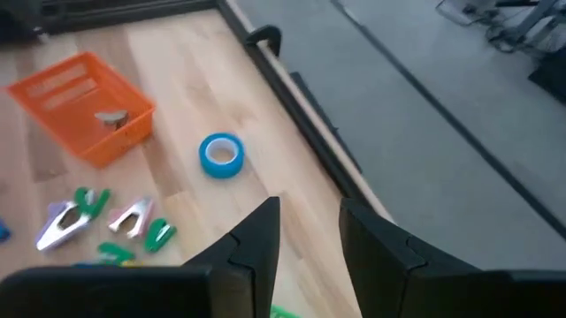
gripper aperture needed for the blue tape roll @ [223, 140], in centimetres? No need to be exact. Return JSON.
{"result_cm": 6}
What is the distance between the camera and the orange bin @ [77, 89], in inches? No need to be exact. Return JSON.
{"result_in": 17}
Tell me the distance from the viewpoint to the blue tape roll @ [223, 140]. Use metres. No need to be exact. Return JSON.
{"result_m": 0.40}
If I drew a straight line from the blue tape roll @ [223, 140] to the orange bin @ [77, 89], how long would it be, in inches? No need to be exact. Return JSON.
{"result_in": 9}
